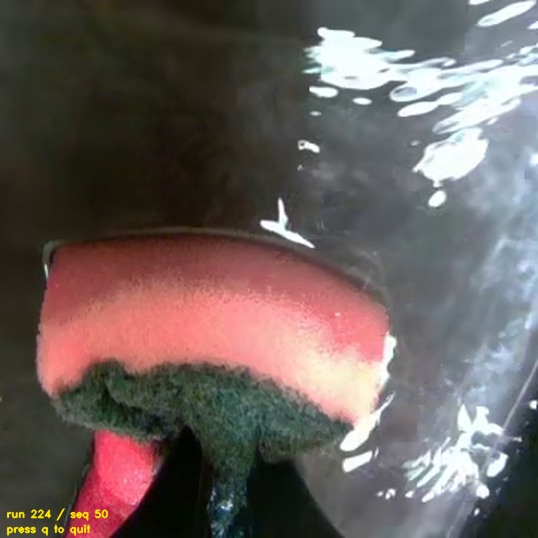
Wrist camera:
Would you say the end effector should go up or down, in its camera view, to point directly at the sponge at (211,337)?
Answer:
Up.
